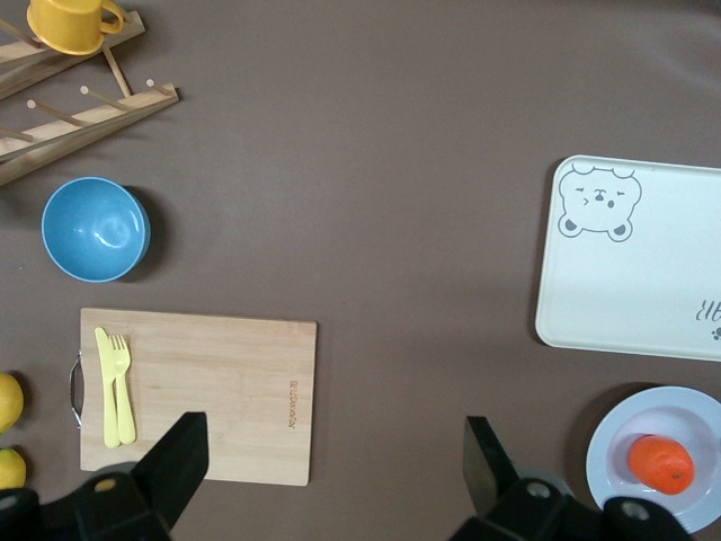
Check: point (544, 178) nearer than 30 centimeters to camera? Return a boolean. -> False
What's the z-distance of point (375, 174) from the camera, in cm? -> 59.9 centimeters
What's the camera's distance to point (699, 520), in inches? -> 25.0 inches
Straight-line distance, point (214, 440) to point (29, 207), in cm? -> 41.5 centimeters
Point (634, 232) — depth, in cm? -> 60.2 centimeters
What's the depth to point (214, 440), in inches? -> 24.4 inches
